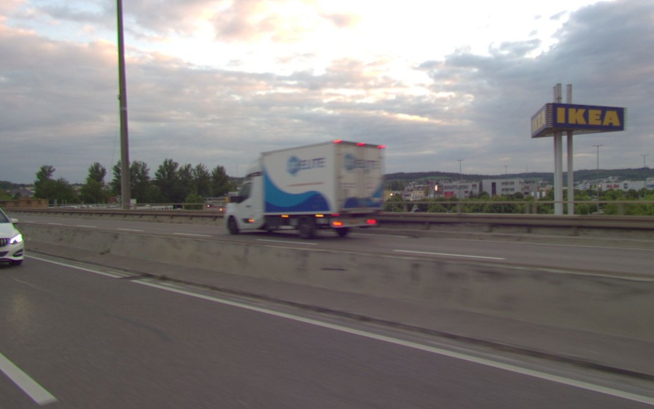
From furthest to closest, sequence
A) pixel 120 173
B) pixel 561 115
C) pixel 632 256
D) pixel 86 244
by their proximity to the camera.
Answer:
1. pixel 561 115
2. pixel 120 173
3. pixel 86 244
4. pixel 632 256

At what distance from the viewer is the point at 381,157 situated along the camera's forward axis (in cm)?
1414

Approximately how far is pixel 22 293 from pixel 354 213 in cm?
836

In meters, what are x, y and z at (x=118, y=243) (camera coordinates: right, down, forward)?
(-5.46, 0.98, 13.26)

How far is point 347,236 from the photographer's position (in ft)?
48.8

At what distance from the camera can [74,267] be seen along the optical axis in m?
12.0

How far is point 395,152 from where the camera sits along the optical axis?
14.6 m

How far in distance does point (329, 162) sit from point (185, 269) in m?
6.38

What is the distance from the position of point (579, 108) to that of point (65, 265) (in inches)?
2495

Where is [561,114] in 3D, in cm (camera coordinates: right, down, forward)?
(3021, -1128, 5940)

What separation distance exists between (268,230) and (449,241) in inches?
259

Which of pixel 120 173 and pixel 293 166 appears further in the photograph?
pixel 120 173

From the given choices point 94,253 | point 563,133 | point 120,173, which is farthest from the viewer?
point 563,133

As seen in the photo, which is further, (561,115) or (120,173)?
(561,115)

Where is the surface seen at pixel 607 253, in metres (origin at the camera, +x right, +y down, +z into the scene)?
(6.42, 1.09, 10.53)

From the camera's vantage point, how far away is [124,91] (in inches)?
1990

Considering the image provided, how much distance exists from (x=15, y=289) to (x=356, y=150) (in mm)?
8760

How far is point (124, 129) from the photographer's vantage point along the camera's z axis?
50.5 m

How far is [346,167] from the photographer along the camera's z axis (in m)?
14.6

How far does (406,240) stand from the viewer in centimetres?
1548

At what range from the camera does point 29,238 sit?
19170 mm

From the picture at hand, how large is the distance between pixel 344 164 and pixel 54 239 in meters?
10.2

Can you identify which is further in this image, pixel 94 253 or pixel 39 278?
pixel 94 253
